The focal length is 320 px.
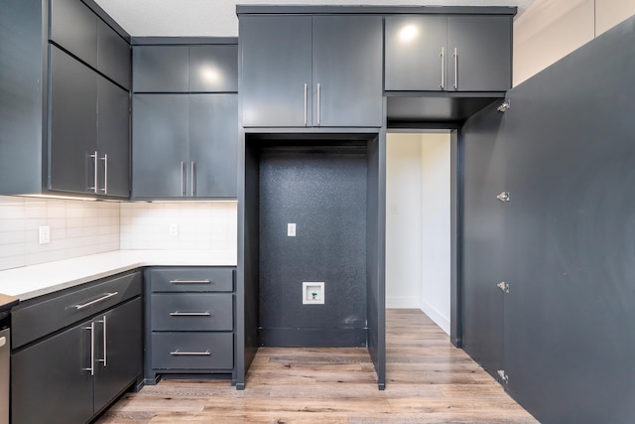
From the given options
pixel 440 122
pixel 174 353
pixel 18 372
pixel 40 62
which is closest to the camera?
pixel 18 372

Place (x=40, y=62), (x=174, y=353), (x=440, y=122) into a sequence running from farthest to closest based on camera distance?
1. (x=440, y=122)
2. (x=174, y=353)
3. (x=40, y=62)

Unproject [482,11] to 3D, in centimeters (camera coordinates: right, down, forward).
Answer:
(110, -134, 212)

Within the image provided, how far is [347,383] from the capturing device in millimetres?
2230

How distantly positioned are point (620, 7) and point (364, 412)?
2.65 meters

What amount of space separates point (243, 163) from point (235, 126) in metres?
0.44

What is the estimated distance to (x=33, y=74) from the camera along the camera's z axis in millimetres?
1675

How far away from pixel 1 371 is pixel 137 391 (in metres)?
1.10

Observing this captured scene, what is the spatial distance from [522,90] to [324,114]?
124 cm

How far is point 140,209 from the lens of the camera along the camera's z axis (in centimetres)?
279

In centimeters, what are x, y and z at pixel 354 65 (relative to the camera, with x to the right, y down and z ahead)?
(25, -99, 215)

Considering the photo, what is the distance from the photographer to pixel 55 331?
1.47 metres

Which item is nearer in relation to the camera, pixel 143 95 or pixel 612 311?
pixel 612 311

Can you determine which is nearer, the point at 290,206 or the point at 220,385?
the point at 220,385

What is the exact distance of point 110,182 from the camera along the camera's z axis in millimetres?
2230

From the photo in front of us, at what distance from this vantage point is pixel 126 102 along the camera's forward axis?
240cm

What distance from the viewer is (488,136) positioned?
233cm

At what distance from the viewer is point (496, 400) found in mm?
2039

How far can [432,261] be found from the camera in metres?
3.52

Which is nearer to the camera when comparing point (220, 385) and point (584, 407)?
point (584, 407)

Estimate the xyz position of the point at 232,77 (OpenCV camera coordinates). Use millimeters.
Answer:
(-657, -1037, 2465)

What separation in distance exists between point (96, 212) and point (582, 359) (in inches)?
129

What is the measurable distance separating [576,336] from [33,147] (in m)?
2.92
